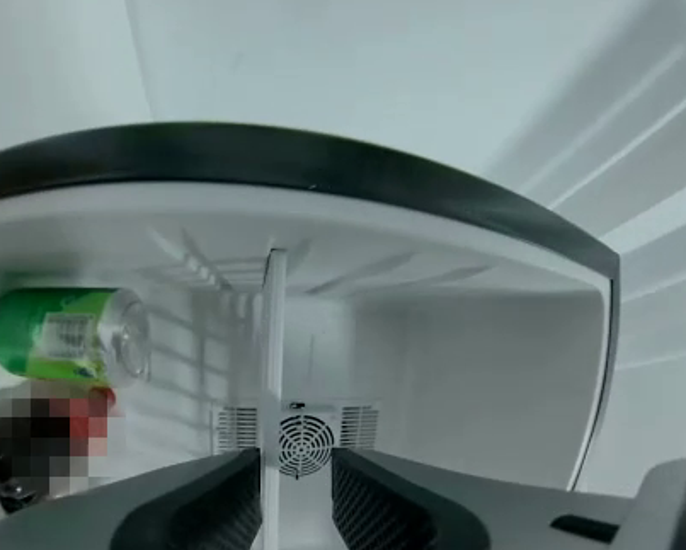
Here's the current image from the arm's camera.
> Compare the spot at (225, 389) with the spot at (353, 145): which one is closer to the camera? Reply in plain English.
It looks like the spot at (353, 145) is nearer.
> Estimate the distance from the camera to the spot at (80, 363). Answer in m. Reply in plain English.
Depth: 0.092 metres.
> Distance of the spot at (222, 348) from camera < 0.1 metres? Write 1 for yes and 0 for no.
0
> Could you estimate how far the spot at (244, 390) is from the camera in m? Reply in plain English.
Estimated at 0.244 metres.
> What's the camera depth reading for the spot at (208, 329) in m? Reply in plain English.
Roughly 0.242 metres.
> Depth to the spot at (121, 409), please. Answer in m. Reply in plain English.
Depth: 0.191 metres.
